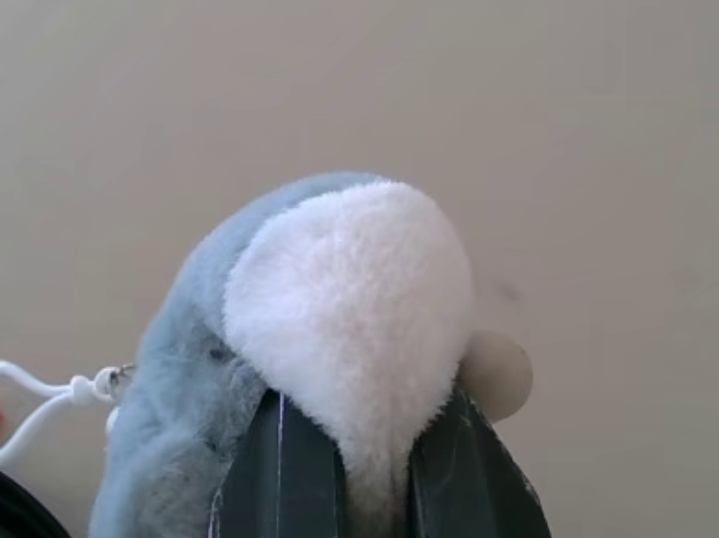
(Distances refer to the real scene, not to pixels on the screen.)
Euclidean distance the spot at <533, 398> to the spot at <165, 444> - 13cm
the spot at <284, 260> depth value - 10cm
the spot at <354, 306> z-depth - 10cm
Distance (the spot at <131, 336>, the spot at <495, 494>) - 16cm
